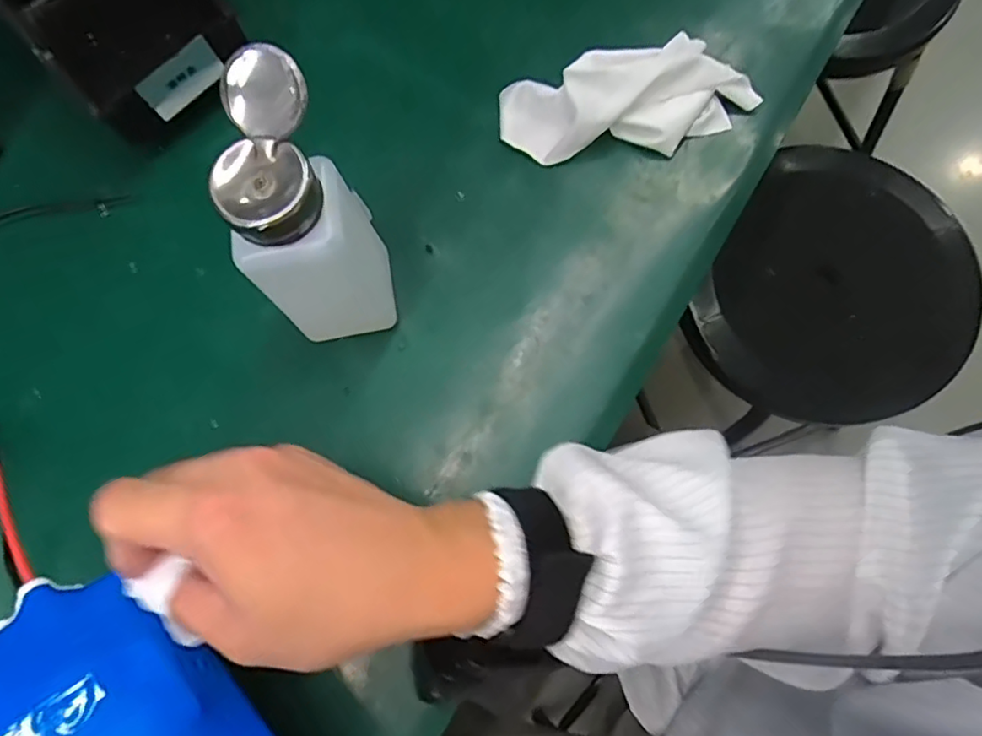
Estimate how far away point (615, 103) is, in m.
0.344
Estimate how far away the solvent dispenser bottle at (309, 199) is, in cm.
28.3
